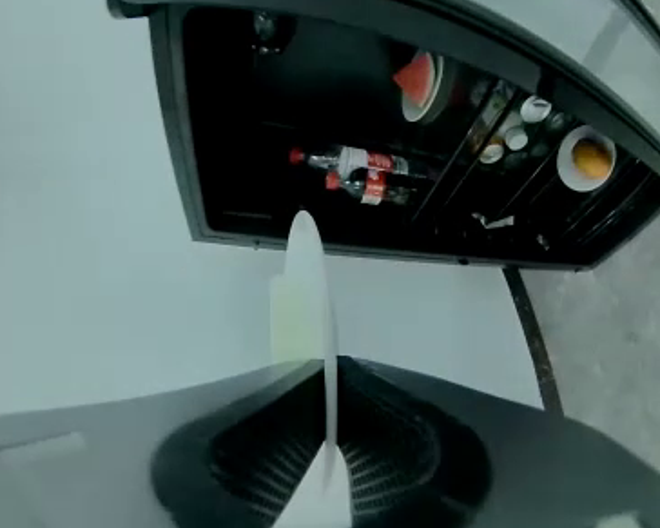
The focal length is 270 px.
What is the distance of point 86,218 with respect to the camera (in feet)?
2.159

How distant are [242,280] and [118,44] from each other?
67.0 centimetres

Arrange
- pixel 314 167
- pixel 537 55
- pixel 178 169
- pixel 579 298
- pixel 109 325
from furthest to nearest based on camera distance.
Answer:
pixel 579 298 > pixel 109 325 > pixel 314 167 > pixel 178 169 > pixel 537 55

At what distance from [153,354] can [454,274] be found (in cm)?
88.2

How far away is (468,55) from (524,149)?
1.363 feet

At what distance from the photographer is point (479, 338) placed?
2.487 ft

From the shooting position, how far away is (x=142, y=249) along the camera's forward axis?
2.186 ft

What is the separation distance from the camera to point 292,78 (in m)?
0.475

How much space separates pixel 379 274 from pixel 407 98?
485mm

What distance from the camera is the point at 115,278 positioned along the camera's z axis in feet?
2.002

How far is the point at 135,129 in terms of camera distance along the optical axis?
2.074ft

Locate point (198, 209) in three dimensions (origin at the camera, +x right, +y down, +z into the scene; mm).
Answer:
(-190, -76, 368)

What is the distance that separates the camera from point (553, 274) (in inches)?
30.43

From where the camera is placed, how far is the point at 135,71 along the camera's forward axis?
494 millimetres

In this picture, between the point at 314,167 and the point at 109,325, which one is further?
the point at 109,325

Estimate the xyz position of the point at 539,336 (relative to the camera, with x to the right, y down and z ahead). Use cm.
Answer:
(72.0, 26.7, 80.8)

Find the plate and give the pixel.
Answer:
[588,160]

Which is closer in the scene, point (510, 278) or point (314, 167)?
point (314, 167)
